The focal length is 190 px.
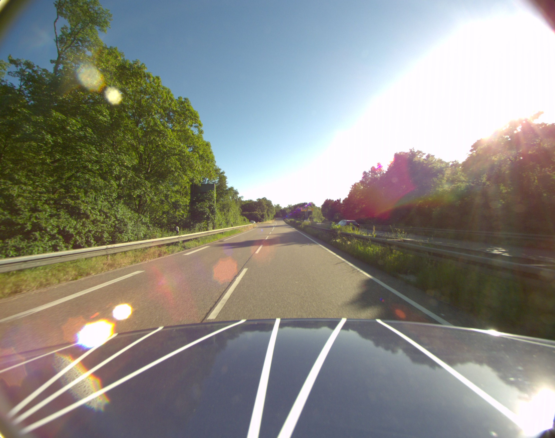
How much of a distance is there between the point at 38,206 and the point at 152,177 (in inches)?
352

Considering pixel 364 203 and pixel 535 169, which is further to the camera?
pixel 364 203

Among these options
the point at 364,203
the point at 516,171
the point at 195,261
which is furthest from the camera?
the point at 364,203

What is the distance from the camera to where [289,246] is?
11569 mm

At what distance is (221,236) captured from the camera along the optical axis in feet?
55.2

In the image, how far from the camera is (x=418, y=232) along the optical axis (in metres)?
20.9

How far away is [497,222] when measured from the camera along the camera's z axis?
52.0 feet

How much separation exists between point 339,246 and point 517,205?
16.6m

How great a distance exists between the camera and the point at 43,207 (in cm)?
750

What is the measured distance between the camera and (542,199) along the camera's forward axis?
13.4m

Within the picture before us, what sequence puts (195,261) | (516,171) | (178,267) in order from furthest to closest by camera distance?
(516,171) → (195,261) → (178,267)

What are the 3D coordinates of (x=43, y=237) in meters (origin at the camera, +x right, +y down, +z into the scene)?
(-8.01, 0.54, 6.64)

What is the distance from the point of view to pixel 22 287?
4365mm

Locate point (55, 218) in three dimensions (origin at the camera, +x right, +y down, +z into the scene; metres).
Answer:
(-8.20, -0.11, 7.18)

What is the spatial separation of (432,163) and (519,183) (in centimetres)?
1485

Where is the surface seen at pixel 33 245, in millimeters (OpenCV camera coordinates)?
(-8575, 845, 6829)

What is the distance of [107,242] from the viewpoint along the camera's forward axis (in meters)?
8.96

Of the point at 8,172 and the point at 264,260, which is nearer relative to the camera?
the point at 264,260

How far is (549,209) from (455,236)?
4925 mm

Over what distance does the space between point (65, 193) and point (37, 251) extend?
383cm

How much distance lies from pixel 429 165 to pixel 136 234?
3365 cm

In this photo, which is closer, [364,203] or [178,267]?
[178,267]

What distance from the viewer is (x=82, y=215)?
8.13 meters
